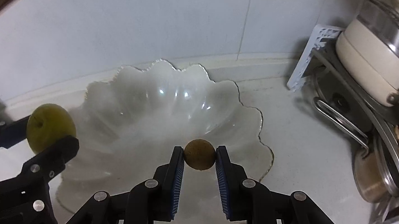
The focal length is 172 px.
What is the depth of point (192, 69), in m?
0.274
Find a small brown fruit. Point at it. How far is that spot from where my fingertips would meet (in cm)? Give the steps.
Where the fingertips would meet: pixel (201, 152), depth ≈ 12.9 cm
Small brown fruit: pixel (199, 154), depth ≈ 11.2 cm
Ahead = object depth − fingertip depth = 11.2 − 12.9 = -1.7 cm
Right of the fingertips ≈ -0.1 cm
Down from the fingertips ≈ -0.3 cm
Total distance = √(ahead² + right² + down²) = √((-1.7)² + (-0.1)² + (-0.3)²) = 1.7 cm
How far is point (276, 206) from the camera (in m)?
0.062
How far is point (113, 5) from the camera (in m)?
0.190
